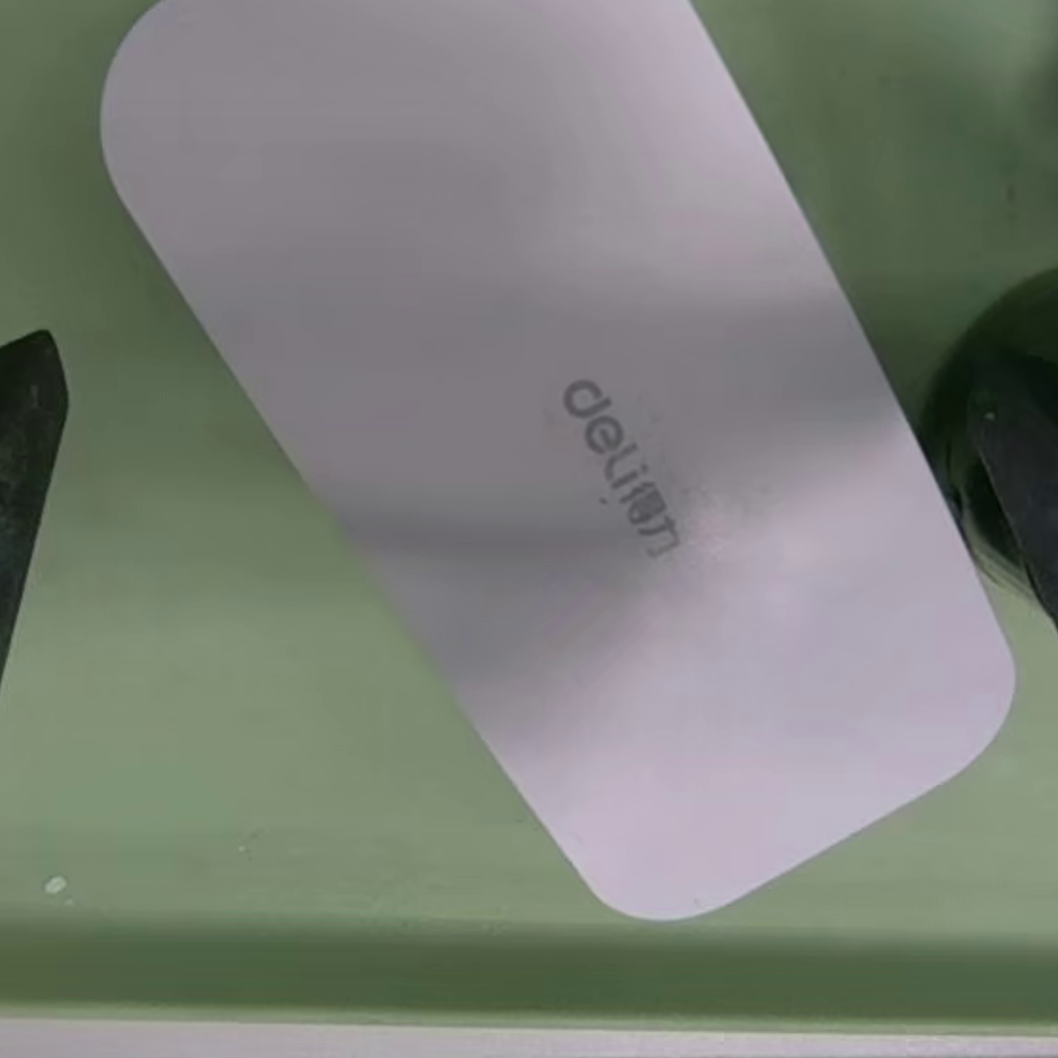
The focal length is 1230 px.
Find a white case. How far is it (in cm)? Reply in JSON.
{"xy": [516, 351], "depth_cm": 13.0}
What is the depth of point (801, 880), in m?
0.19
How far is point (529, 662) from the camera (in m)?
0.14
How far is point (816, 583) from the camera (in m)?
0.14
